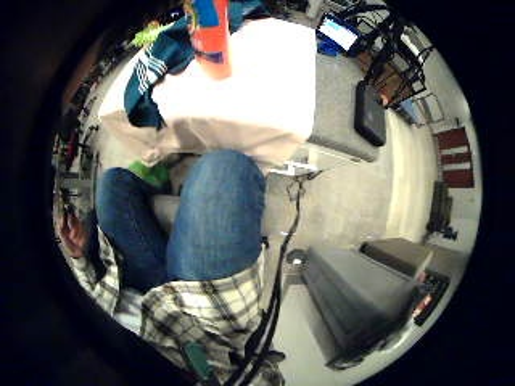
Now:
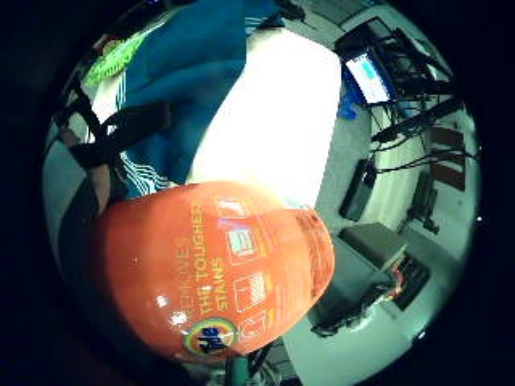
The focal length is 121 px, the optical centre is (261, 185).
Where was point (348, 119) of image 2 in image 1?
[330, 56]
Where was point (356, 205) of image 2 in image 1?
[371, 114]
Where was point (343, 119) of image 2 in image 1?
[325, 55]
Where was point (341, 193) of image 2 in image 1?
[348, 104]
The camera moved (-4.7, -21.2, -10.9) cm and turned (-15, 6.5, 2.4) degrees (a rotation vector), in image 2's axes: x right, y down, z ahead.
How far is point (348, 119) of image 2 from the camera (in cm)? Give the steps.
Same point in image 1: (330, 56)
Lens distortion: too large to triangulate
Estimated depth ≈ 20.3 cm
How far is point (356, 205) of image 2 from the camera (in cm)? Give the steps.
Same point in image 1: (371, 114)
Lens distortion: too large to triangulate
Estimated depth ≈ 23.3 cm
